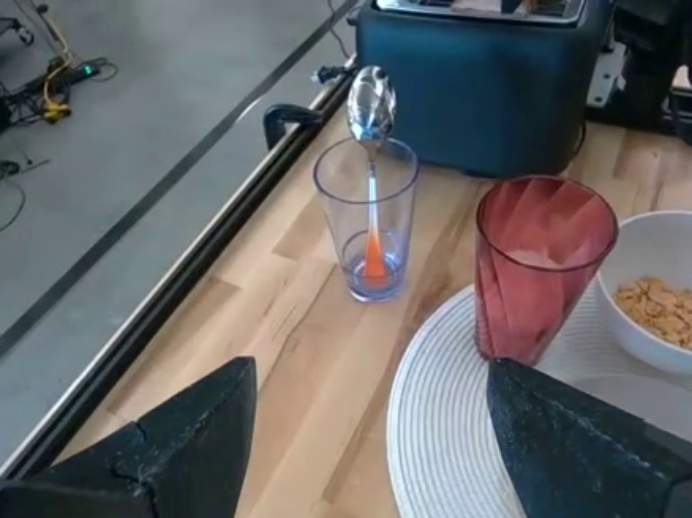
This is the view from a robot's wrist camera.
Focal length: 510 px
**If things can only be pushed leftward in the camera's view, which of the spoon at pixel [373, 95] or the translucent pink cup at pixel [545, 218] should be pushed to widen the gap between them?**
The spoon.

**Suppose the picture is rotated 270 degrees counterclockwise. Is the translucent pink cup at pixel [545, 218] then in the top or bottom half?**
Bottom.

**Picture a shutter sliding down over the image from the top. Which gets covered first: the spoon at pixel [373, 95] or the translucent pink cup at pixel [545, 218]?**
The spoon.

